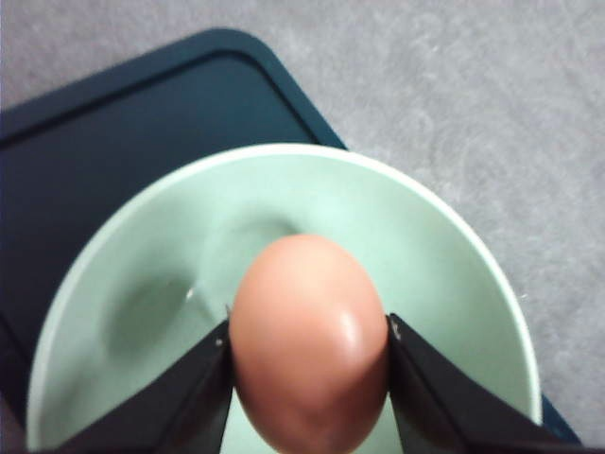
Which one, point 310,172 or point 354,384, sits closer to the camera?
point 354,384

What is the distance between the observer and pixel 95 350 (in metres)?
0.122

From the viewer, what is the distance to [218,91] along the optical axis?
0.207 metres

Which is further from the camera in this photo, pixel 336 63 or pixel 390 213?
pixel 336 63

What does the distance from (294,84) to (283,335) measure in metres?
0.150

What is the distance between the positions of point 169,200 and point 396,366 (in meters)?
0.081

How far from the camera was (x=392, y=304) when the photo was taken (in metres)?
0.167

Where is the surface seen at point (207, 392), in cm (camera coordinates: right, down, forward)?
(-2.3, 3.5, 9.1)

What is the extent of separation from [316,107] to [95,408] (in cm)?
16.2

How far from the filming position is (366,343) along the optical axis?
0.324 ft

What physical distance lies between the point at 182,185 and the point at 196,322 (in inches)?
2.37

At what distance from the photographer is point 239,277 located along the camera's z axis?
17.3 centimetres

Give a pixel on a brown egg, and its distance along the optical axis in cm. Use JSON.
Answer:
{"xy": [310, 340], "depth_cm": 9.6}

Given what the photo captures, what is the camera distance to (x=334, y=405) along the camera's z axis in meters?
0.094

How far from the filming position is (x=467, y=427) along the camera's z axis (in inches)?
2.90

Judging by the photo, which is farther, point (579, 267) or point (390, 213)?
point (579, 267)

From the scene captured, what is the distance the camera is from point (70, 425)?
11.0 centimetres

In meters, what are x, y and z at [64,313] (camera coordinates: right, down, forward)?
(-0.065, 0.023, 0.112)
